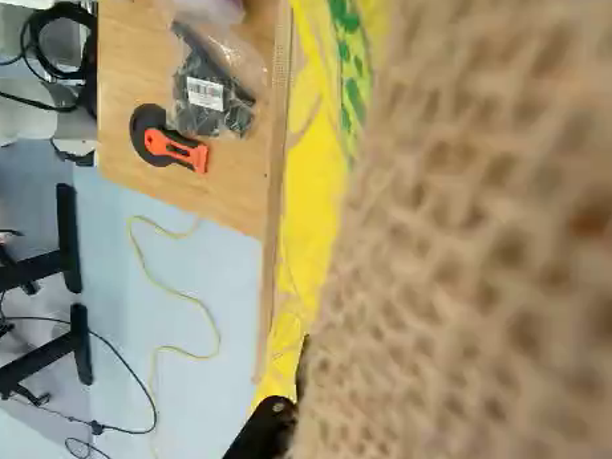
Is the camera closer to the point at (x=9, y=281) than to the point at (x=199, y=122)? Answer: Nope.
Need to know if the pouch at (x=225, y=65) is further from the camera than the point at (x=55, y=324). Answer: Nope.
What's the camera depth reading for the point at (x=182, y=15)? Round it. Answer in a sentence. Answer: The distance between the lens and the point at (x=182, y=15) is 48 cm.
